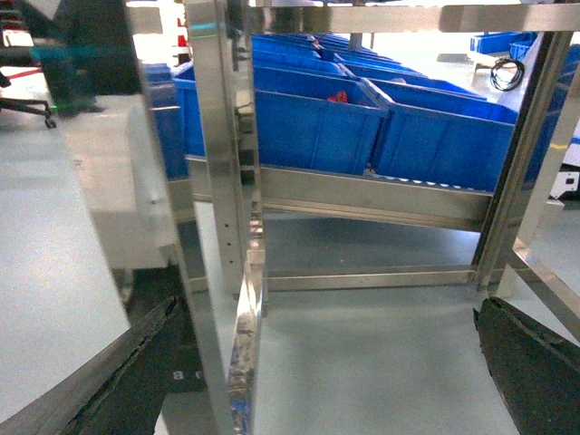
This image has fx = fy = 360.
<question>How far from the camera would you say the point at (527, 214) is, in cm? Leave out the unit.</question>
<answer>74.8</answer>
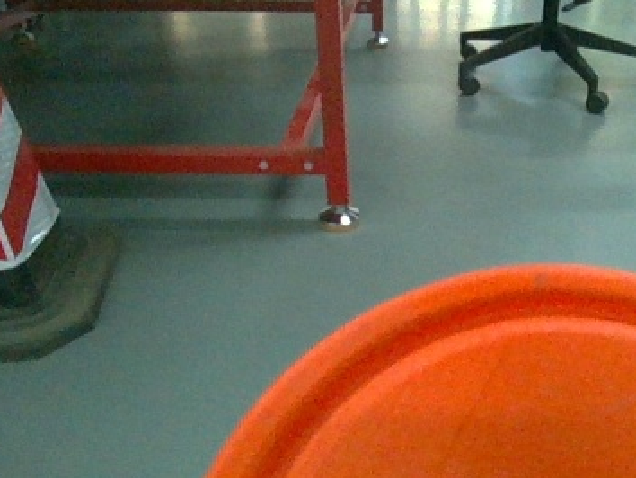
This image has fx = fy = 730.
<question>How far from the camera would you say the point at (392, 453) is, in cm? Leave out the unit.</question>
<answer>8.2</answer>
